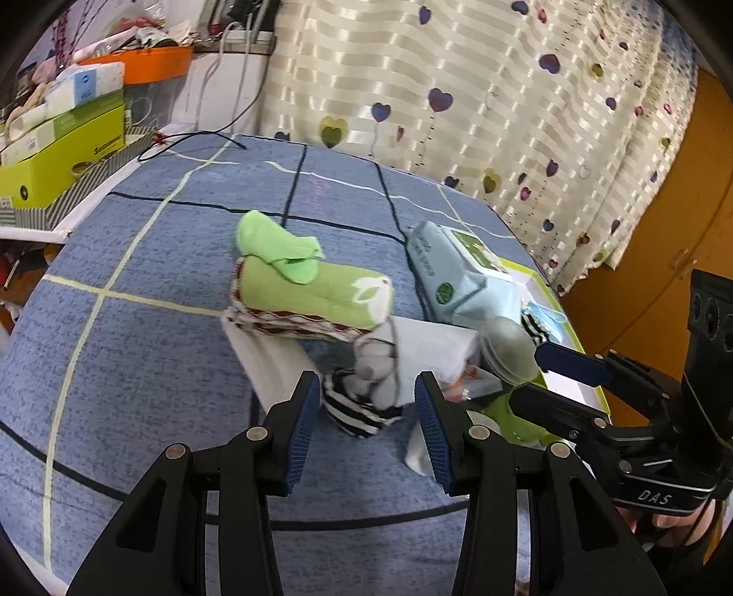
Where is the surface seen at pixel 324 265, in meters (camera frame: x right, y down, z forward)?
(-0.028, -0.029, 0.196)

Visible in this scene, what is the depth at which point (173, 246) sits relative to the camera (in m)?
0.238

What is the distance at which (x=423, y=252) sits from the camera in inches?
13.11

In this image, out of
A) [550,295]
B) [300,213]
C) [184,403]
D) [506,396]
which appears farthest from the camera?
[550,295]

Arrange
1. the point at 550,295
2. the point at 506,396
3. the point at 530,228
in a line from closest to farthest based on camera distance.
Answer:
the point at 506,396 < the point at 550,295 < the point at 530,228

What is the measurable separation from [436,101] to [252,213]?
2.014ft

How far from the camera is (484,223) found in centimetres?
57.6

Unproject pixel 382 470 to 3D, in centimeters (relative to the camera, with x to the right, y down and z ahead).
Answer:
(1.3, 11.6, 17.8)

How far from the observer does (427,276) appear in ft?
1.047

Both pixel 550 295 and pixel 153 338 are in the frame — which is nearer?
pixel 153 338

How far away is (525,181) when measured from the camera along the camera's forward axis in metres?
0.713

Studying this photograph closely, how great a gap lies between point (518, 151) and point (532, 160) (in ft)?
0.191

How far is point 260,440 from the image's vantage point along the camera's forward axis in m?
0.073

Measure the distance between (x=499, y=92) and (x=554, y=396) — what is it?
724 mm

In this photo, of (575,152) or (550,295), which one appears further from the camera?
(575,152)

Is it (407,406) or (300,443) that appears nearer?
(300,443)

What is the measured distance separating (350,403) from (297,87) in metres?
0.615

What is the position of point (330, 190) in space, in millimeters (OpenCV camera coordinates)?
(-53, -184, 417)

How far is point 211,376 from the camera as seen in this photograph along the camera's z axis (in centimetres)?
17.8

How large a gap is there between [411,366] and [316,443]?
0.279 ft

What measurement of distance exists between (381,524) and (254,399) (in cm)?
12.6

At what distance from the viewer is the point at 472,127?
56.6 centimetres

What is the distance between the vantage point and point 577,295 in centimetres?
93.7
